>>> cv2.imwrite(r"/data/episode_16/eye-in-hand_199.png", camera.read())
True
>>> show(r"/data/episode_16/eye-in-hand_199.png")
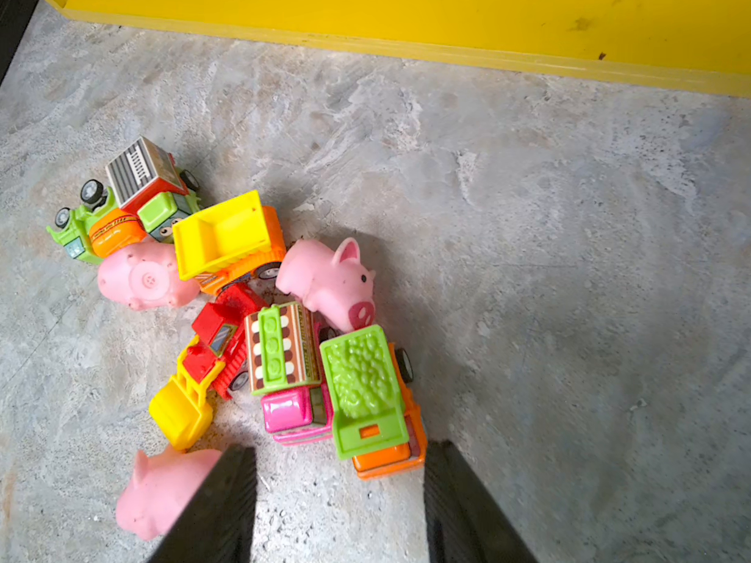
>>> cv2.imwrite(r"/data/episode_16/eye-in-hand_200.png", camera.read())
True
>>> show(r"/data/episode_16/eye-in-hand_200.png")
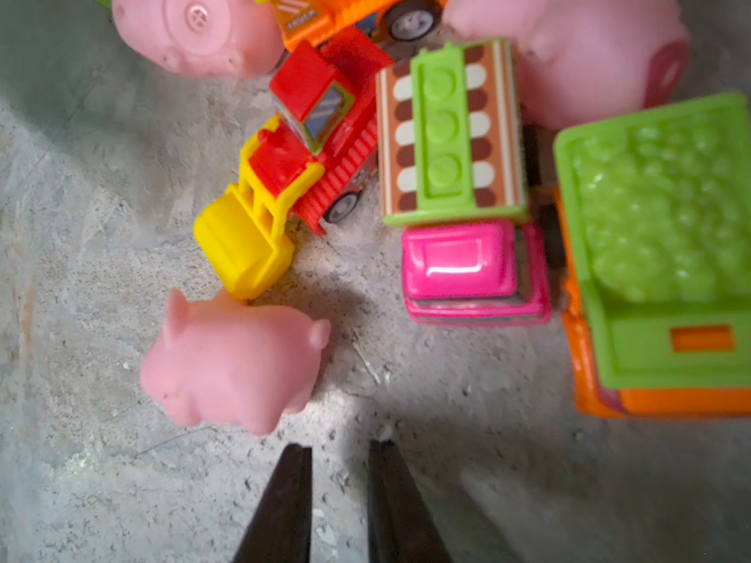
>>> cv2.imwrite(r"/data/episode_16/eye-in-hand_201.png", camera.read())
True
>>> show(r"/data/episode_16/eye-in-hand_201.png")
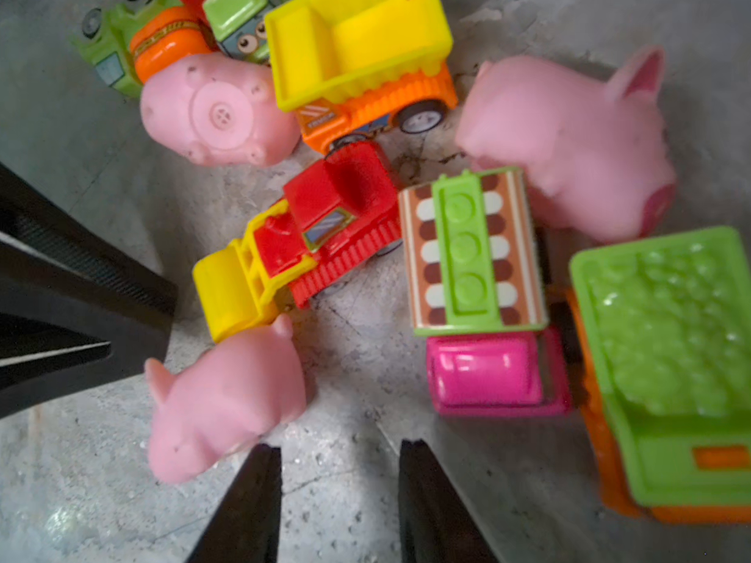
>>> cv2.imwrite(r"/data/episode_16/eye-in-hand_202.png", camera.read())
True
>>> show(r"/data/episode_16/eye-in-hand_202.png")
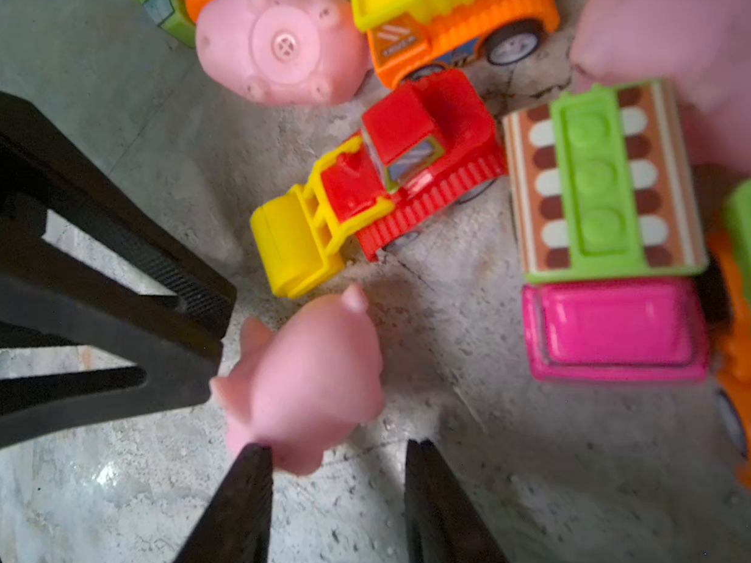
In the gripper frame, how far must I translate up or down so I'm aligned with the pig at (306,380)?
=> 1.7 cm up
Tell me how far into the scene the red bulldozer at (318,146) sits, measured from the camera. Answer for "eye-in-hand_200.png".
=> 9.0 cm
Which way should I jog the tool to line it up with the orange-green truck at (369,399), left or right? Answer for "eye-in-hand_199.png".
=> right
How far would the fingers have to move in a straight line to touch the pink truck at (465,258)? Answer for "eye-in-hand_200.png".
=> 5.7 cm
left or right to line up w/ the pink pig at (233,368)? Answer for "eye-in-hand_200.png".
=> left
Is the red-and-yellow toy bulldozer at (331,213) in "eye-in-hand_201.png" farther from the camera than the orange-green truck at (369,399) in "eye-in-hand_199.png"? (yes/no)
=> no
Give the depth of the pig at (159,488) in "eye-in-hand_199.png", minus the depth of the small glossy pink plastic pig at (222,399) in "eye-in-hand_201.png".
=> 5.5 cm
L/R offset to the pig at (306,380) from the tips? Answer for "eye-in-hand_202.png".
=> 0.6 cm left
